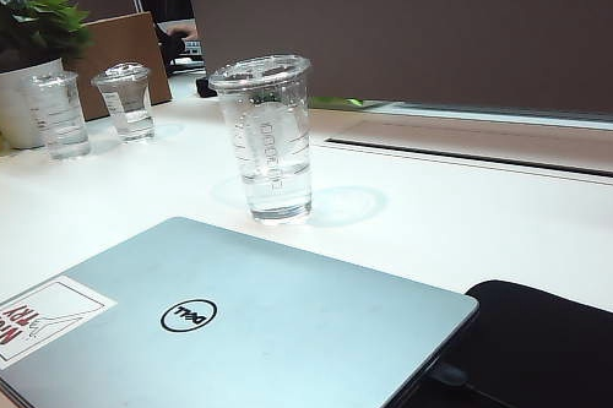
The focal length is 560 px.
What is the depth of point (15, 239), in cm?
63.4
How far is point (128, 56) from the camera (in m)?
1.086
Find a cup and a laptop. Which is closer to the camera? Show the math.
Cup: pixel (260, 91), depth ≈ 47.6 cm
Laptop: pixel (197, 337), depth ≈ 36.9 cm
Comparison: 36.9 < 47.6
Closer to the camera: laptop
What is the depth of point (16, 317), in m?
0.432
